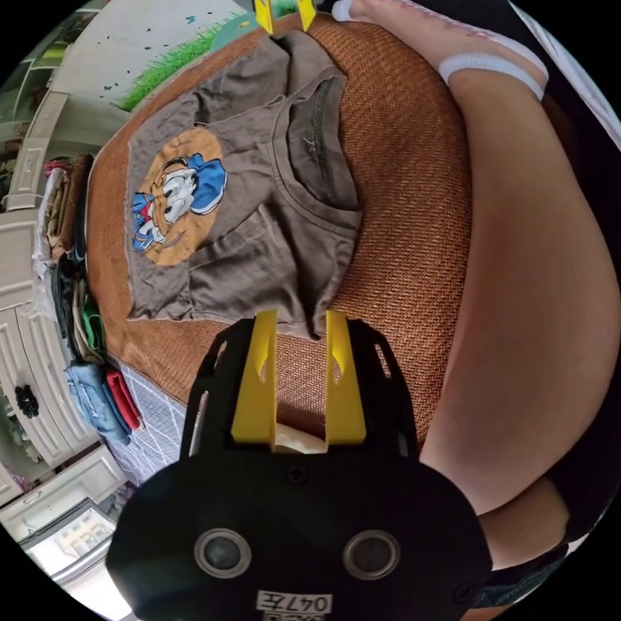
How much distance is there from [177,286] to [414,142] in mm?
647

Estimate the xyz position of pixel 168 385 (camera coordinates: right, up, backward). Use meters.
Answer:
(-0.551, -0.290, -0.666)

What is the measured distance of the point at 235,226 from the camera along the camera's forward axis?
1.323ft

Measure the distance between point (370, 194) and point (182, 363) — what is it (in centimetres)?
69.2

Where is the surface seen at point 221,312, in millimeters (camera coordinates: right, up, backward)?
(-199, -5, -440)

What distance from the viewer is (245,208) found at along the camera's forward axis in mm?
379

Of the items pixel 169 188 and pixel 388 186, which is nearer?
pixel 388 186

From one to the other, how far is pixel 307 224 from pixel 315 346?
0.759ft

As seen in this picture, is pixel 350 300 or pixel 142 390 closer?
pixel 350 300

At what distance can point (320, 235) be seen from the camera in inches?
13.34

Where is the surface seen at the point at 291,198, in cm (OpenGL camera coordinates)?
(-3.2, 19.5, -33.5)

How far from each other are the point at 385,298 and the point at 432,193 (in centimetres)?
19.3

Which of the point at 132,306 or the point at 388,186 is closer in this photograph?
the point at 388,186

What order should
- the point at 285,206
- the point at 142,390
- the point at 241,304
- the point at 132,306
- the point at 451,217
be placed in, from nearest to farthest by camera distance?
1. the point at 451,217
2. the point at 285,206
3. the point at 241,304
4. the point at 132,306
5. the point at 142,390

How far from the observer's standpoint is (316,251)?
34.9 cm

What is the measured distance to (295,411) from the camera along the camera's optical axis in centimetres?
47.3

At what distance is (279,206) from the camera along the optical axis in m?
0.35

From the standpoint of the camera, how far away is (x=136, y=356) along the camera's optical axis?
724mm

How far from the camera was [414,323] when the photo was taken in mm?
332

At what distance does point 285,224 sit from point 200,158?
30.7cm

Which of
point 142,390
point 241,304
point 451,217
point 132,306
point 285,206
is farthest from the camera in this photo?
point 142,390

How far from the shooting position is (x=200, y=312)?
1.495ft

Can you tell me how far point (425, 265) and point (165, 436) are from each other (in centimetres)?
135.2
